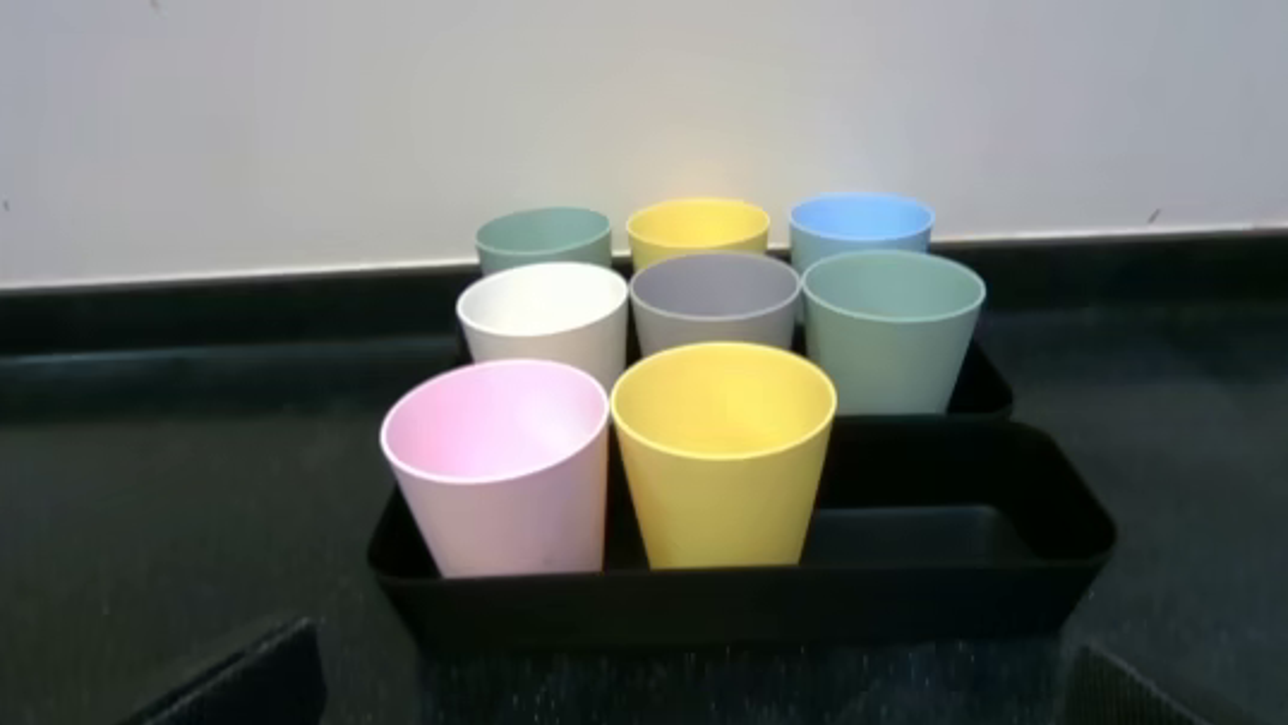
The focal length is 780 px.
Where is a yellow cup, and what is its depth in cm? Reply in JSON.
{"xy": [723, 404], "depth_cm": 29.5}
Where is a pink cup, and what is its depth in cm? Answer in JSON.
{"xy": [492, 435], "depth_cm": 29.2}
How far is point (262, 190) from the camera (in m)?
0.472
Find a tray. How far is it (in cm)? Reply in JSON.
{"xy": [963, 529], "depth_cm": 32.9}
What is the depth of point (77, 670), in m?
0.295
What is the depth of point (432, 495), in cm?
24.2
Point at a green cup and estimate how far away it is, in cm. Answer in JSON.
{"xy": [526, 229], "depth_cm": 45.0}
